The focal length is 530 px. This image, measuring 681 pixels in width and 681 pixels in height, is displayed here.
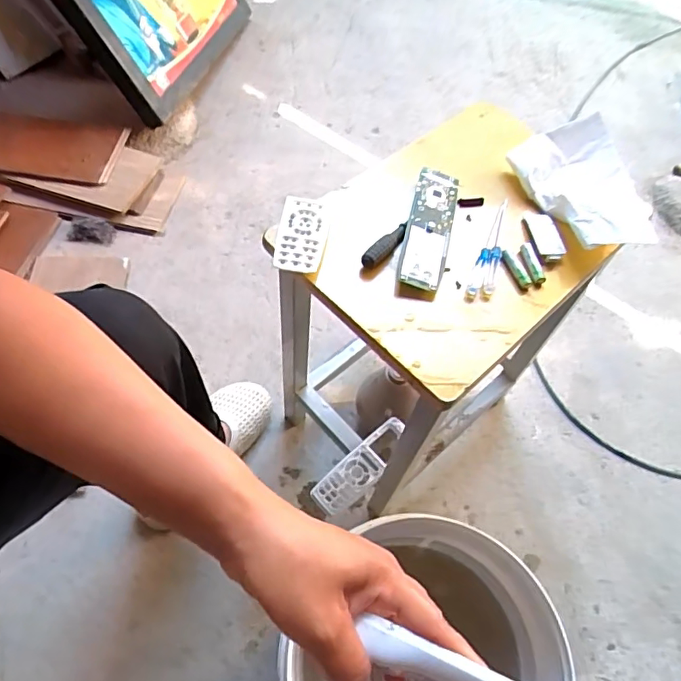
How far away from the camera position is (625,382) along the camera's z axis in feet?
3.07

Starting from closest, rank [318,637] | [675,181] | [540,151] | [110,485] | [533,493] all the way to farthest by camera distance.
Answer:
[318,637]
[110,485]
[540,151]
[533,493]
[675,181]

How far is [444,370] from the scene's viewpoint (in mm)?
431

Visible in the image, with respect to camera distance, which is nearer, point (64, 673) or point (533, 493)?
point (64, 673)

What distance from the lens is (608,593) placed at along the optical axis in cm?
75.1

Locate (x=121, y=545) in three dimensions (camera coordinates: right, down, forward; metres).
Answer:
(-0.311, 0.291, 0.754)

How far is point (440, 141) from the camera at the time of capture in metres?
0.59

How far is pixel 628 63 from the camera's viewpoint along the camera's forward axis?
4.691ft

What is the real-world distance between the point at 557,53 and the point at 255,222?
3.198ft

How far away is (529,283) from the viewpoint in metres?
0.48

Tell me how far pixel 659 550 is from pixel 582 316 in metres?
0.42

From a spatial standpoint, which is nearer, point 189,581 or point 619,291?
point 189,581

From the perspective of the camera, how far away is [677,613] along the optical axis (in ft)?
2.44

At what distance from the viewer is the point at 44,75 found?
118.3cm

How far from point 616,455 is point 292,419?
52.7cm

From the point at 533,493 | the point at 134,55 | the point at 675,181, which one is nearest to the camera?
the point at 533,493

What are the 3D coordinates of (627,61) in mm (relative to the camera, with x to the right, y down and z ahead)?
(776, -754, 1435)

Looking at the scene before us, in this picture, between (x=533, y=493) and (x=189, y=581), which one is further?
(x=533, y=493)

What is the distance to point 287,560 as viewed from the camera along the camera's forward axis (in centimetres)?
26.8

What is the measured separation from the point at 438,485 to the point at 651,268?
66.9 centimetres

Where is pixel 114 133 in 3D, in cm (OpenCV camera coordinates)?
(-47.7, -43.7, 111.8)

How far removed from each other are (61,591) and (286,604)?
0.60 meters

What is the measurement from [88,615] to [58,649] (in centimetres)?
4.7
